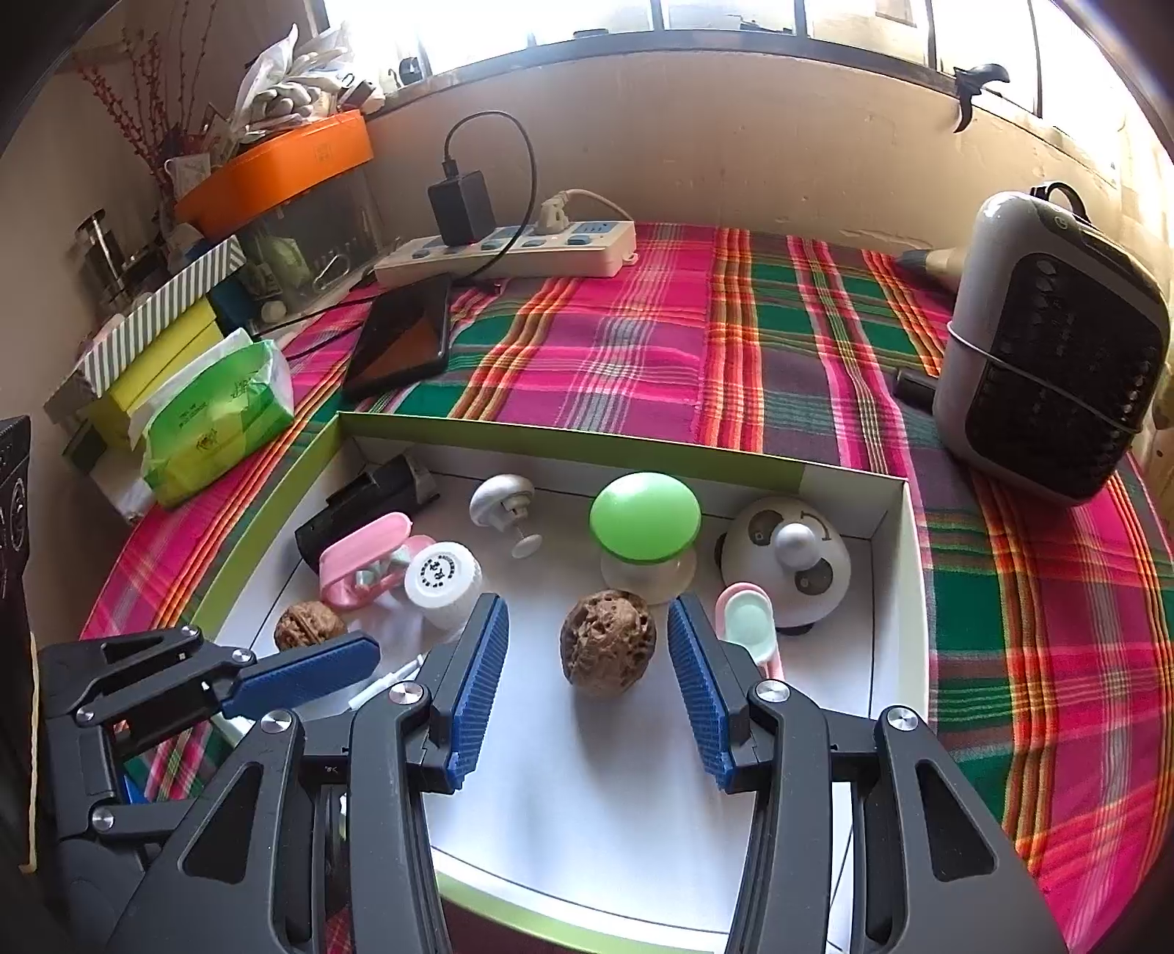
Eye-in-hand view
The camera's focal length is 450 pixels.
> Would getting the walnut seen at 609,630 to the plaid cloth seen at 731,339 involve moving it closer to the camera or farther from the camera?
farther
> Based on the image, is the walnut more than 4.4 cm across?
nope
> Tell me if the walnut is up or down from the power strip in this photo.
down
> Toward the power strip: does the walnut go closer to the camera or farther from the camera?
farther
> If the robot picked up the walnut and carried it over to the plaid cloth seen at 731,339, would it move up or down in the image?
up
